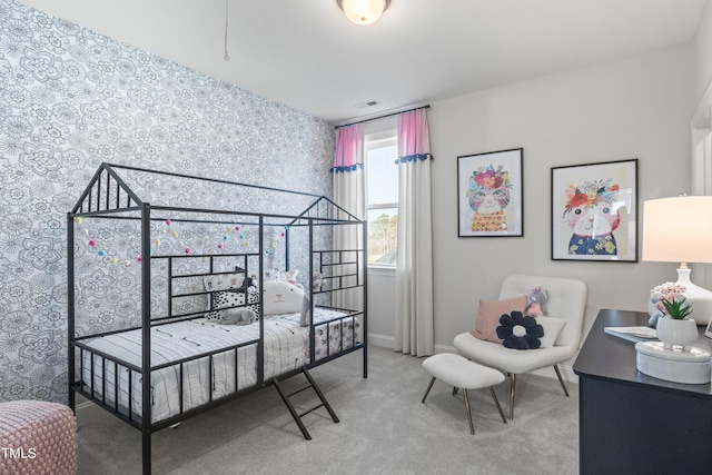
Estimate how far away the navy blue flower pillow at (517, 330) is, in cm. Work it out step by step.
Edges: (495, 331), (543, 331)
Physical span ~ 35.0 cm
Span in pixels = 543 - 495 = 48 px
Focal length ~ 380 px
Depth = focal length * physical span / span in pixels = 380 * 35.0 / 48 = 277.1 cm
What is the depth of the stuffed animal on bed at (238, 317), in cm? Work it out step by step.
Edges: (220, 317), (257, 317)
Physical span ~ 27.2 cm
Span in pixels = 257 - 220 = 37 px
Depth = focal length * physical span / span in pixels = 380 * 27.2 / 37 = 279.4 cm
